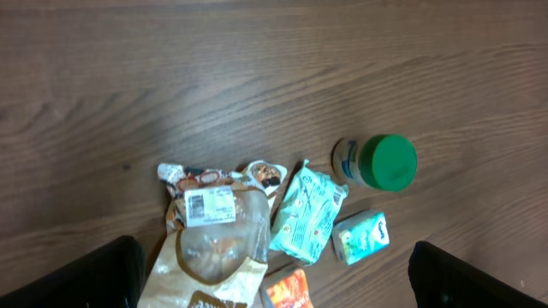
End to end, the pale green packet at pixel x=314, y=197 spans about 0.11 m.
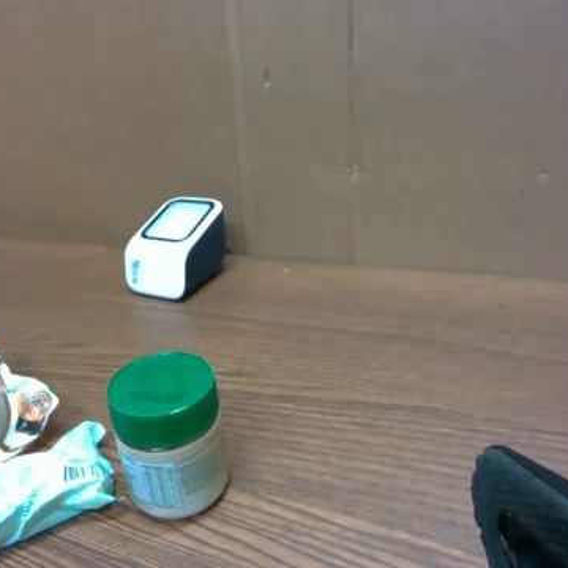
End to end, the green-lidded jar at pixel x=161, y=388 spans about 0.10 m.
